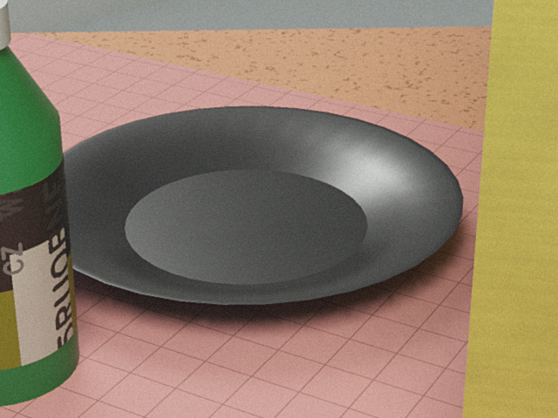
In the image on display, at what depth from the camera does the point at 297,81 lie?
0.72 m

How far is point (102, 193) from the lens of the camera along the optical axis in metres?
0.58

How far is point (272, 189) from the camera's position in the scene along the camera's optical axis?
60.1 centimetres

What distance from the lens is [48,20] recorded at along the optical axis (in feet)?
11.24

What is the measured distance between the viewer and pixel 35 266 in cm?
44.7

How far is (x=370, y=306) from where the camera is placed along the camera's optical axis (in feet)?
1.71

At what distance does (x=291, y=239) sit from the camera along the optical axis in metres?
0.56

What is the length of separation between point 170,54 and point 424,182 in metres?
0.23

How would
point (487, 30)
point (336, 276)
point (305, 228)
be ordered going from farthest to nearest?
point (487, 30), point (305, 228), point (336, 276)

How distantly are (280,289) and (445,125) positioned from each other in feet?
0.65

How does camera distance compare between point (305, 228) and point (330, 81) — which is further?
point (330, 81)

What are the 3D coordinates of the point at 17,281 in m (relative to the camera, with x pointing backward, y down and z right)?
(-0.445, 0.024, -0.086)

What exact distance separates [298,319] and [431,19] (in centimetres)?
307.1

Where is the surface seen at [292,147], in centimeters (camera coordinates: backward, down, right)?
(-62.6, -2.8, 0.6)

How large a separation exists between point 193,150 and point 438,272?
0.14m

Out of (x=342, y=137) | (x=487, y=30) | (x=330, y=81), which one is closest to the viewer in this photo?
(x=342, y=137)

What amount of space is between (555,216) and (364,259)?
17.0 cm

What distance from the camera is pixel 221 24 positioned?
11.416 feet

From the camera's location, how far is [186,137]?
0.63 metres

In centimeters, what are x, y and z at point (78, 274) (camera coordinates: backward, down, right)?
(-54.3, 2.6, -8.1)

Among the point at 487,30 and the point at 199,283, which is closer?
the point at 199,283

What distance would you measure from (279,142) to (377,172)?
5.4cm

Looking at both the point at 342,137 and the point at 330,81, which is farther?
the point at 330,81
